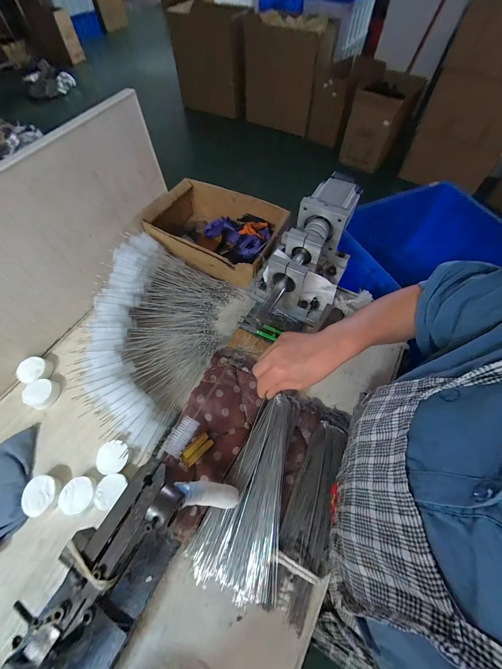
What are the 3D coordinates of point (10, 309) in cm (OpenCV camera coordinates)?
(-40.1, -4.2, 44.3)

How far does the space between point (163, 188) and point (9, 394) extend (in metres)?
0.52

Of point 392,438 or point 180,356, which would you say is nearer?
point 392,438

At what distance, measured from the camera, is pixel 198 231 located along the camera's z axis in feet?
2.22

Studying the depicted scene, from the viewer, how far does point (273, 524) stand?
363 mm

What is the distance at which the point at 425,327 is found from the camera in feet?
1.10

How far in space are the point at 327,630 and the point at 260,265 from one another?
1.800 ft

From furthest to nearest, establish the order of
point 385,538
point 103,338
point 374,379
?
point 374,379
point 103,338
point 385,538

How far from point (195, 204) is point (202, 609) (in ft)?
2.58

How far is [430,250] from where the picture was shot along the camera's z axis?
912mm

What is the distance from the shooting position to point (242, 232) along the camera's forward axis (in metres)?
0.62

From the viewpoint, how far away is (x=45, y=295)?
0.48 metres

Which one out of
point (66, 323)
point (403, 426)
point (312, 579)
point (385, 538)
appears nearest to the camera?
point (385, 538)

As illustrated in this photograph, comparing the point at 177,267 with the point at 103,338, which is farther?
the point at 177,267

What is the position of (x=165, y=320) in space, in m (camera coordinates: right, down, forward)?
(-0.166, -0.028, 0.516)

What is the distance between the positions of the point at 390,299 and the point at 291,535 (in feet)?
1.20

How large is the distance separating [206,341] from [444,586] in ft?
1.44

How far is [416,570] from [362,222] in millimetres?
826

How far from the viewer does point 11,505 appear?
39.0 cm

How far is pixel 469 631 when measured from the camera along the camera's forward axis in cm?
15.3

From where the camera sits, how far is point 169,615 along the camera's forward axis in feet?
1.11

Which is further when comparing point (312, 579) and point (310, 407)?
point (310, 407)

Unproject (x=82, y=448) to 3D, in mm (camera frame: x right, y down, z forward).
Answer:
(-279, 190, 440)
